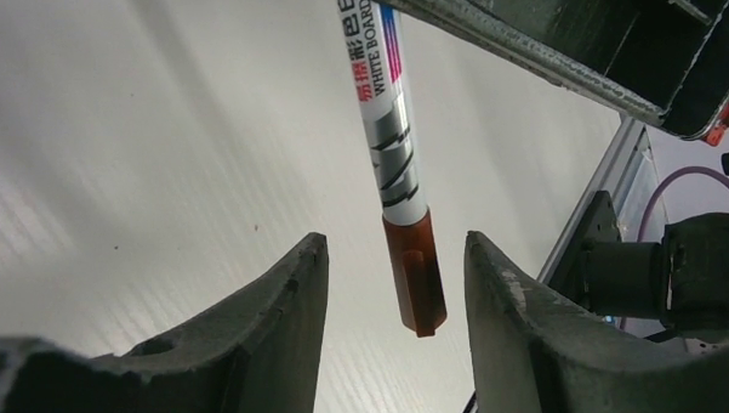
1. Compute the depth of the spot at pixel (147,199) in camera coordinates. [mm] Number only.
182
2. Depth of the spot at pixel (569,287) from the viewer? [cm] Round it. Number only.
41
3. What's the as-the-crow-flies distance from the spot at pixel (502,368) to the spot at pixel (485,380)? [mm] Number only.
18
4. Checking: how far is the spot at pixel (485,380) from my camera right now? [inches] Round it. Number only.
4
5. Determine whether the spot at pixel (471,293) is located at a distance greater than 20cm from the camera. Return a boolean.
false
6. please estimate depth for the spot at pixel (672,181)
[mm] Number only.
674
